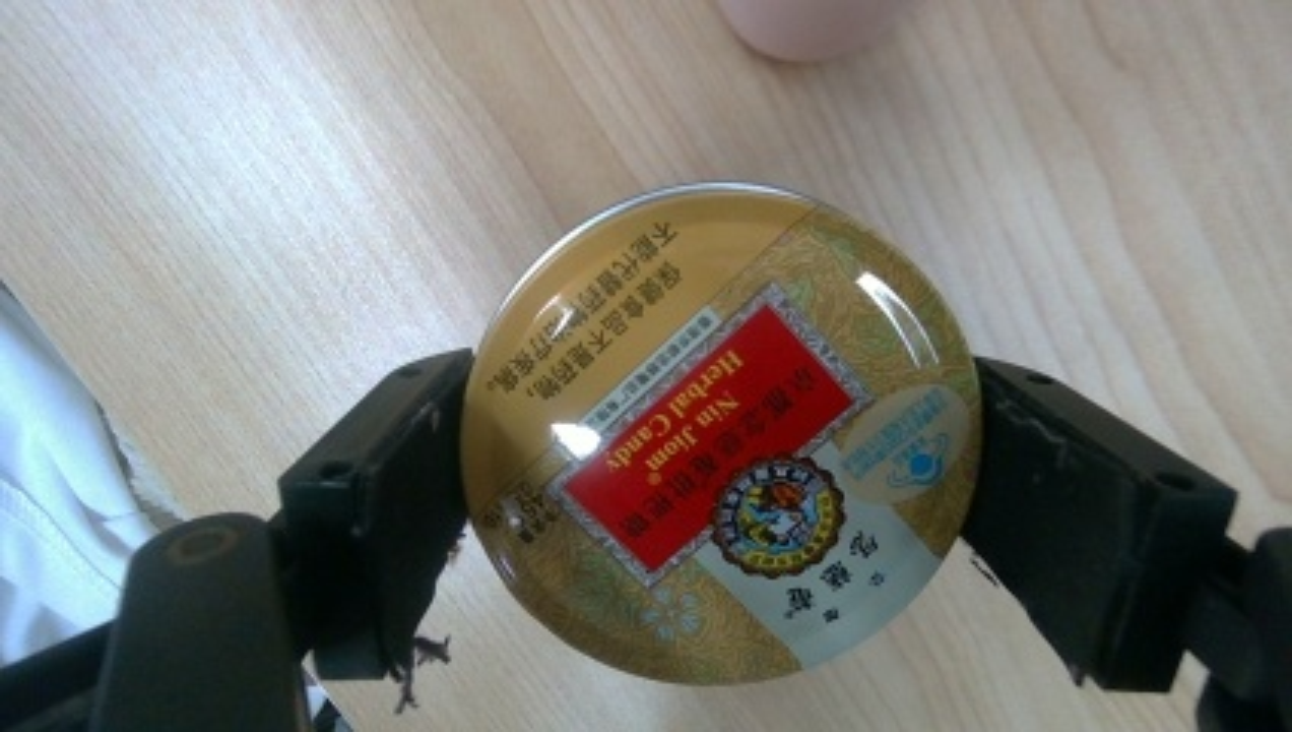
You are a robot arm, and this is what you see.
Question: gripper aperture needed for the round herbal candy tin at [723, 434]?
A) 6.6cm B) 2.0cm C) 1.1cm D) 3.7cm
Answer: A

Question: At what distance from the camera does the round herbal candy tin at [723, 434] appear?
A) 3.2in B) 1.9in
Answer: A

